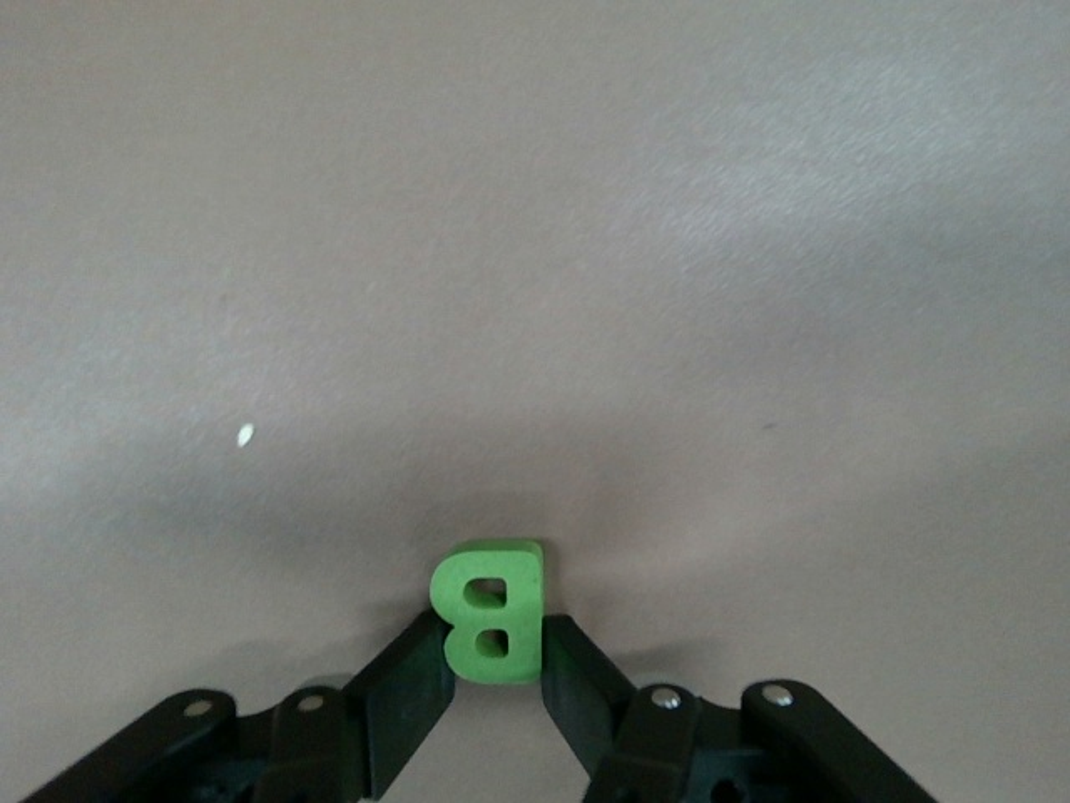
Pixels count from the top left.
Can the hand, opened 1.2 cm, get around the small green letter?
no
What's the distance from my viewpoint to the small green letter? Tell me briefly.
14.9 cm, roughly.
